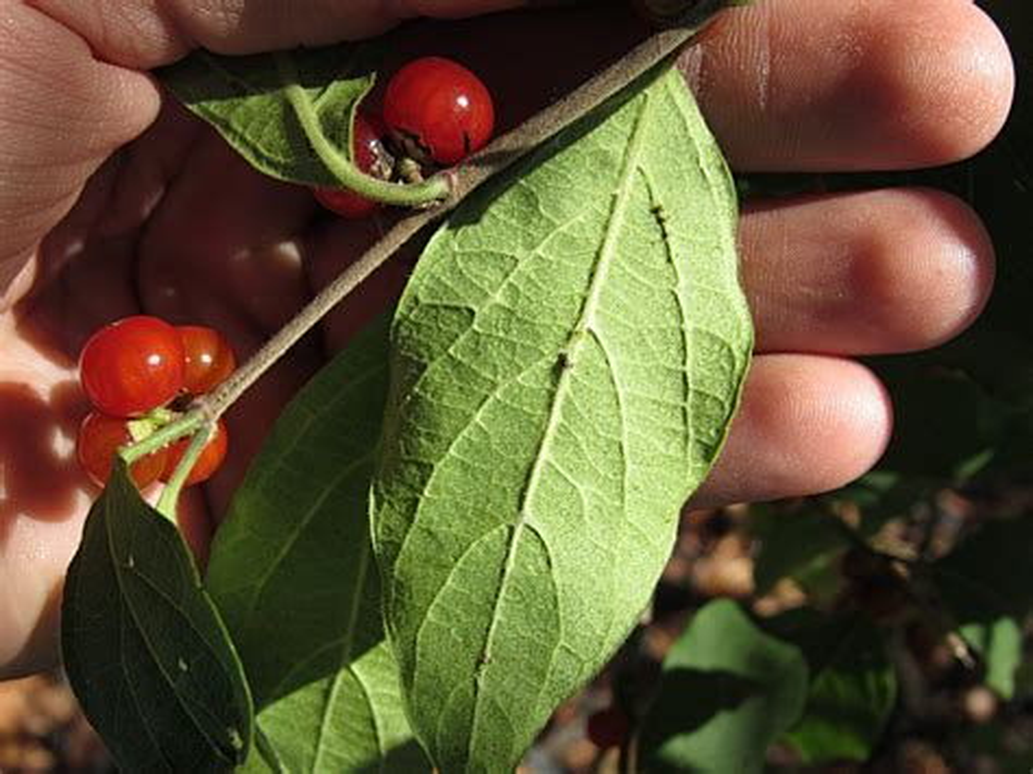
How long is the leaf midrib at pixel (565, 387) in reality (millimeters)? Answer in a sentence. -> The real-world length of the leaf midrib at pixel (565, 387) comes to approximately 69 mm.
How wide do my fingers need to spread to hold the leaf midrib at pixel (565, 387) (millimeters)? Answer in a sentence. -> From the image, the width of the leaf midrib at pixel (565, 387) is estimated at 1 mm.
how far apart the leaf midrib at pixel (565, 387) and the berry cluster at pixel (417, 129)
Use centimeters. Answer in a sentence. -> Taking depth into account, the leaf midrib at pixel (565, 387) and the berry cluster at pixel (417, 129) are 3.1 cm apart.
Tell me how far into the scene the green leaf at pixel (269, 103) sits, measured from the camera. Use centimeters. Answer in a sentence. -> The depth of the green leaf at pixel (269, 103) is 23.5 cm.
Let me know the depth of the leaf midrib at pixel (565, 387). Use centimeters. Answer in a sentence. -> The leaf midrib at pixel (565, 387) appears at a camera distance of 22.8 cm.
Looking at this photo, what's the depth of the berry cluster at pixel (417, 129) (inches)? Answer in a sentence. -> The distance from the camera to the berry cluster at pixel (417, 129) is 9.3 in.
